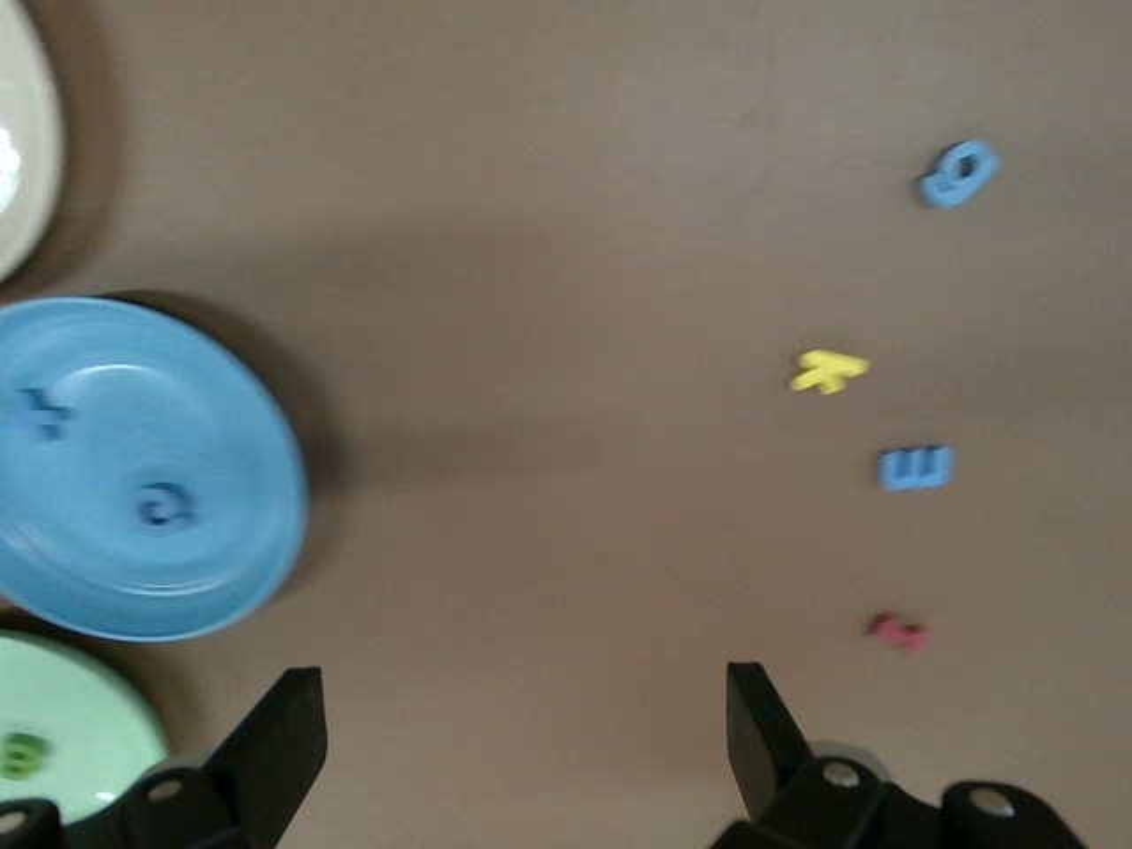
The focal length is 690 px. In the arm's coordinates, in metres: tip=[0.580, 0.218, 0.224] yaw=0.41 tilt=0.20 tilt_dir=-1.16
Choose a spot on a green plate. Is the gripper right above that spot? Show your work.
Green plate: pixel (80, 734)
Spot straight below the gripper: (545, 406)
Error right in the image ≈ -0.302 m
Error up in the image ≈ -0.213 m
Image right, in the arm's axes = (cos(yaw), sin(yaw)) = (cos(0.41), sin(0.41)) = (0.917, 0.399)
Image up, in the arm's axes = (-sin(yaw), cos(yaw)) = (-0.399, 0.917)
Move = error right * image right + error up * image up = -0.302 * (0.917, 0.399) + (-0.213) * (-0.399, 0.917) = (-0.192, -0.316) m
Goal = tip + move = (0.580, 0.218) + (-0.192, -0.316) = (0.388, -0.098) m
Distance to move = sqrt((-0.192)^2 + (-0.316)^2) = 0.370 m
Lined up (within 0.02 m)? 0.370 >= 0.02, so no
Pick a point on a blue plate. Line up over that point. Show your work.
Blue plate: pixel (154, 485)
Spot straight below the gripper: (545, 406)
Error right in the image ≈ -0.223 m
Error up in the image ≈ -0.043 m
Image right, in the arm's axes = (cos(yaw), sin(yaw)) = (cos(0.41), sin(0.41)) = (0.917, 0.399)
Image up, in the arm's axes = (-sin(yaw), cos(yaw)) = (-0.399, 0.917)
Move = error right * image right + error up * image up = -0.223 * (0.917, 0.399) + (-0.043) * (-0.399, 0.917) = (-0.187, -0.128) m
Goal = tip + move = (0.580, 0.218) + (-0.187, -0.128) = (0.393, 0.090) m
Distance to move = sqrt((-0.187)^2 + (-0.128)^2) = 0.227 m
Lined up to begin with (within 0.02 m)? 0.227 >= 0.02, so no
